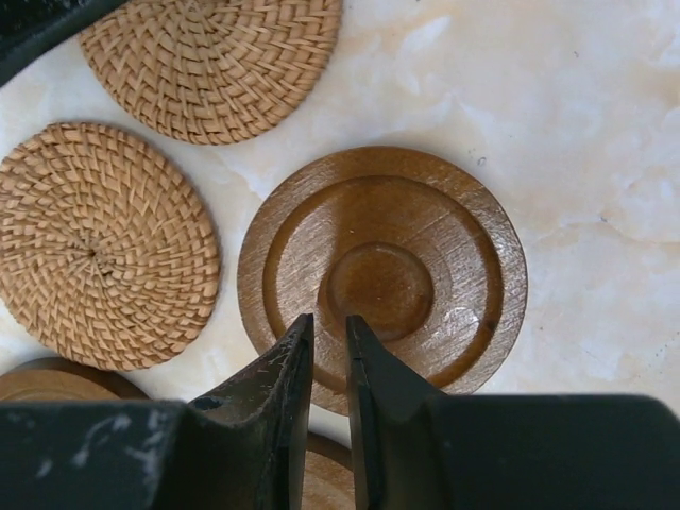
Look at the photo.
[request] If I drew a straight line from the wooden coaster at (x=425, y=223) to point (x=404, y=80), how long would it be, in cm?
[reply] 5.1
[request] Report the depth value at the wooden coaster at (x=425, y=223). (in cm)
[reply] 15.0
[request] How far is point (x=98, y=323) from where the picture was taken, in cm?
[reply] 18.3
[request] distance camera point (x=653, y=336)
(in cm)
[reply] 16.0
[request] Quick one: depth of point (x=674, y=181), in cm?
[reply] 14.5
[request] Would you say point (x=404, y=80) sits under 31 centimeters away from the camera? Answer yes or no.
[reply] Yes
